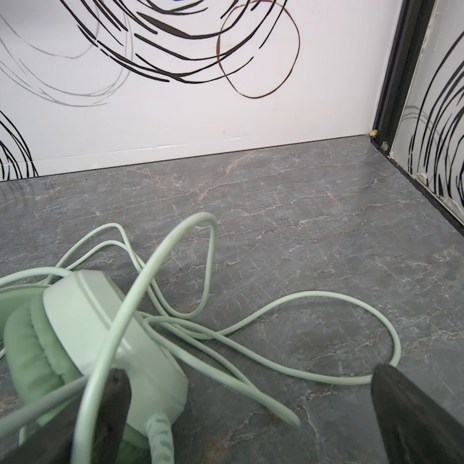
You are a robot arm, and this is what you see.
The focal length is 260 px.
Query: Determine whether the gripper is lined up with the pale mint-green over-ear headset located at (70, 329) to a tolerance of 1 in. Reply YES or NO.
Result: NO.
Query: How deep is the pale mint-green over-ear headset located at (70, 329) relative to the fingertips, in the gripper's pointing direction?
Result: About 0.8 in.
